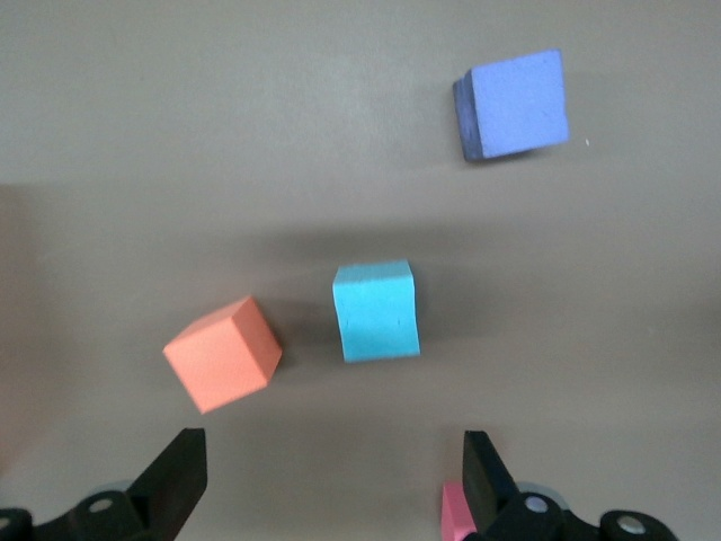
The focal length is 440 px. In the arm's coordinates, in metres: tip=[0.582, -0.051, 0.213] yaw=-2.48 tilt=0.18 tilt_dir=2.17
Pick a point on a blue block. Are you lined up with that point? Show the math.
Blue block: at (374, 295)
Going straight down, the gripper lands at: (352, 301)
Error right in the image: about 0.016 m
Error up in the image: about 0.004 m
Image right, in the arm's axes = (cos(yaw), sin(yaw)) = (cos(-2.48), sin(-2.48)) = (-0.789, -0.614)
Image up, in the arm's axes = (-sin(yaw), cos(yaw)) = (0.614, -0.789)
Move = error right * image right + error up * image up = 0.016 * (-0.789, -0.614) + 0.004 * (0.614, -0.789) = (-0.010, -0.013) m
Goal = tip + move = (0.582, -0.051) + (-0.010, -0.013) = (0.572, -0.064) m
Length of the move = sqrt((-0.010)^2 + (-0.013)^2) = 0.016 m
Lined up (within 0.02 m)? 0.016 < 0.02, so yes
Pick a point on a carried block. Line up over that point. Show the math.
Carried block: at (456, 521)
Going straight down, the gripper lands at: (352, 301)
Error right in the image: about 0.088 m
Error up in the image: about -0.213 m
Image right, in the arm's axes = (cos(yaw), sin(yaw)) = (cos(-2.48), sin(-2.48)) = (-0.789, -0.614)
Image up, in the arm's axes = (-sin(yaw), cos(yaw)) = (0.614, -0.789)
Move = error right * image right + error up * image up = 0.088 * (-0.789, -0.614) + (-0.213) * (0.614, -0.789) = (-0.200, 0.114) m
Goal = tip + move = (0.582, -0.051) + (-0.200, 0.114) = (0.382, 0.063) m
Length of the move = sqrt((-0.200)^2 + 0.114^2) = 0.230 m
Lined up before the move (within 0.02 m)? 0.230 >= 0.02, so no
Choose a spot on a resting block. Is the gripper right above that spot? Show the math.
Resting block: at (509, 100)
Going straight down, the gripper lands at: (352, 301)
Error right in the image: about 0.106 m
Error up in the image: about 0.136 m
Image right, in the arm's axes = (cos(yaw), sin(yaw)) = (cos(-2.48), sin(-2.48)) = (-0.789, -0.614)
Image up, in the arm's axes = (-sin(yaw), cos(yaw)) = (0.614, -0.789)
Move = error right * image right + error up * image up = 0.106 * (-0.789, -0.614) + 0.136 * (0.614, -0.789) = (0.000, -0.172) m
Goal = tip + move = (0.582, -0.051) + (0.000, -0.172) = (0.582, -0.223) m
Length of the move = sqrt(0.000^2 + (-0.172)^2) = 0.172 m
Lined up (within 0.02 m)? 0.172 >= 0.02, so no
